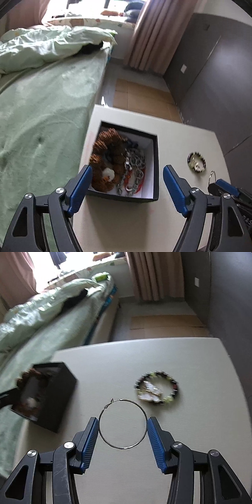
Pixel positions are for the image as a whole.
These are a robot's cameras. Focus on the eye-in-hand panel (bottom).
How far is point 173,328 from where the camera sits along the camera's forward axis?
99.4 cm

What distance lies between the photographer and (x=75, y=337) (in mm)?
467

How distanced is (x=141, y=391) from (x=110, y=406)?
0.055 meters

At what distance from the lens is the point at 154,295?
1241 millimetres

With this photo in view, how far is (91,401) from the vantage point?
217 millimetres

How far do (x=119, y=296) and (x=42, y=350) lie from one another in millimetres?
1379

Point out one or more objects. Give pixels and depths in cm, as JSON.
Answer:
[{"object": "desk", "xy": [194, 432], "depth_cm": 14.9}]

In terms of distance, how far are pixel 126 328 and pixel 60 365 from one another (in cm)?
101.0

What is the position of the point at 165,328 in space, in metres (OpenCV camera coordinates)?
(0.335, -0.424, 1.010)

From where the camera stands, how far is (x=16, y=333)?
49.7 centimetres

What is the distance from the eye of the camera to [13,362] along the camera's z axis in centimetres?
41.5

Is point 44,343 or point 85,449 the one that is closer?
point 85,449

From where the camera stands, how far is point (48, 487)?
4.96 inches

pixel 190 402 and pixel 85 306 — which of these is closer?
pixel 190 402

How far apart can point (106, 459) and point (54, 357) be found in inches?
12.01

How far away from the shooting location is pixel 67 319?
0.500 metres

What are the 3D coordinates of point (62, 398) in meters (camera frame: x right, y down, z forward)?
(-0.111, 0.034, 0.208)
